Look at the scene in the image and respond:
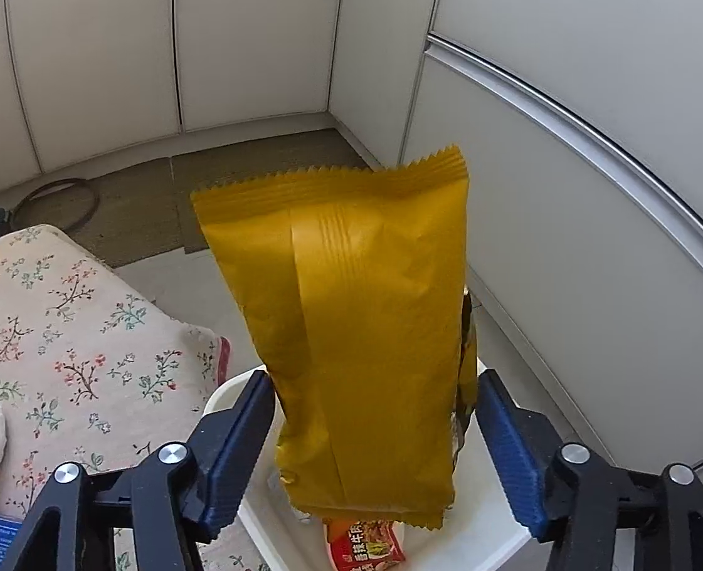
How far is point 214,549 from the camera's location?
0.643 ft

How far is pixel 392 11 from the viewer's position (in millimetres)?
603

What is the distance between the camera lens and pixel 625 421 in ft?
1.275

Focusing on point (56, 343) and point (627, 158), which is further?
point (627, 158)

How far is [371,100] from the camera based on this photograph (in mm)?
776

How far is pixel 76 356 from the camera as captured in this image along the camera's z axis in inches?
10.70

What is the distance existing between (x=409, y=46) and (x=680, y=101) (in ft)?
1.614

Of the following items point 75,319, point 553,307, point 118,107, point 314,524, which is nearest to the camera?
point 75,319

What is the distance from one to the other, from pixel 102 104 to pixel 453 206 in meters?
0.948

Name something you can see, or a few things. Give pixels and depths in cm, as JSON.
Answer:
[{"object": "brown mat", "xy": [236, 159], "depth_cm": 93.2}, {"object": "floral cloth", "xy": [45, 337], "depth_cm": 27.6}, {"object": "yellow snack bag", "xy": [352, 337], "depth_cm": 9.9}, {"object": "red wrapper", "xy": [368, 550], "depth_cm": 37.3}]

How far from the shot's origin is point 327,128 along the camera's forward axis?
3.518 ft

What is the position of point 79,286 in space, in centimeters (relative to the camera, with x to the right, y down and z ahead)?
(-28.1, 0.1, 32.8)

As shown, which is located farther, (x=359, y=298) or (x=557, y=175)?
(x=557, y=175)

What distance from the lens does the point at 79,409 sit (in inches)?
9.53

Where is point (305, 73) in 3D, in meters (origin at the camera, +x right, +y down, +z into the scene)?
(-0.125, -0.542, 0.885)

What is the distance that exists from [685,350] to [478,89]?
1.450 feet

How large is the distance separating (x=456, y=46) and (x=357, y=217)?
21.73 inches

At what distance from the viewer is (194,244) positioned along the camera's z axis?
28.68 inches
